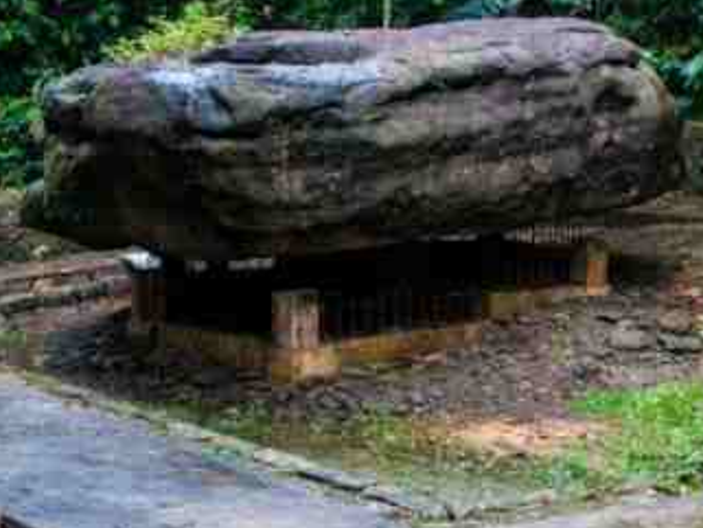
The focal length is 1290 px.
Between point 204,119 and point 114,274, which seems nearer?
point 204,119

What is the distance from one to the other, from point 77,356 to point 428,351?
1817mm

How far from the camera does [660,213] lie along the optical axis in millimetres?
8893

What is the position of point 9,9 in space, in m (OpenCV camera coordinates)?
(-2.78, -2.07, 10.39)

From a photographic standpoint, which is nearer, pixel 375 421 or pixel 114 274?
pixel 375 421

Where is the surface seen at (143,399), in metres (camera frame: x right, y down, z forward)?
(-0.93, 0.61, 5.77)

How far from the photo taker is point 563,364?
19.4 ft

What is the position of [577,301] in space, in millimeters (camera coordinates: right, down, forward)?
(1189, 196, 6813)

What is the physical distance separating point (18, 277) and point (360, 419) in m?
3.61

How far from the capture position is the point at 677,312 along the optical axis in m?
6.54

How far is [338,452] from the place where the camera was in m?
4.90

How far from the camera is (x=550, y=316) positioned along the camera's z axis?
257 inches

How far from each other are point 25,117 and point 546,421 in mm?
6192

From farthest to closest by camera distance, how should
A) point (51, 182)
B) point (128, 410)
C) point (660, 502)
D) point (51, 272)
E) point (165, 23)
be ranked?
point (165, 23), point (51, 272), point (51, 182), point (128, 410), point (660, 502)

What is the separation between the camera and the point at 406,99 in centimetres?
581

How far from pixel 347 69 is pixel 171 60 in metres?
0.84

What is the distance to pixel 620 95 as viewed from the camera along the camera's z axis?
6.70m

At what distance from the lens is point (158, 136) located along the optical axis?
5.36 metres

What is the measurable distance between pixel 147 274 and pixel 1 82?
4713 millimetres

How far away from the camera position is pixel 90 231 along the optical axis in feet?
19.9

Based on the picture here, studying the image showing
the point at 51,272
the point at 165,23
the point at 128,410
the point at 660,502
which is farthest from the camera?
the point at 165,23

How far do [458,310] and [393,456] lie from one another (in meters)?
1.81
